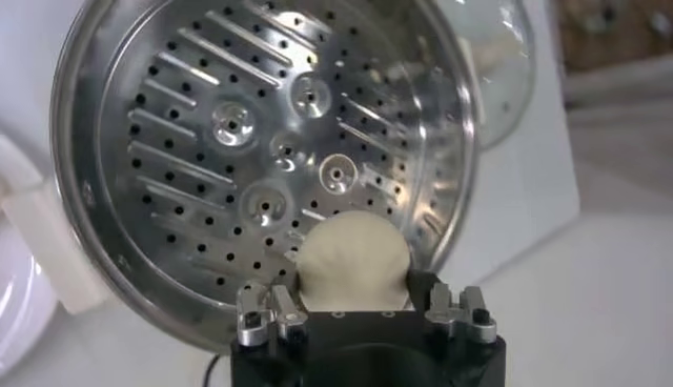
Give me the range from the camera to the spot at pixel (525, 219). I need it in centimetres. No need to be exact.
64 cm
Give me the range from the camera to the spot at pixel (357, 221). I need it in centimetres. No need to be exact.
23 cm
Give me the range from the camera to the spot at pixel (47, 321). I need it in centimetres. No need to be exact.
35 cm
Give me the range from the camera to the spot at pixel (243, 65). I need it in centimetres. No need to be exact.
28 cm
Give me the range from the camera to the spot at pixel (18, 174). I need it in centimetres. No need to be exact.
33 cm
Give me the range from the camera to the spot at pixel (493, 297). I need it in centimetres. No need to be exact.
57 cm
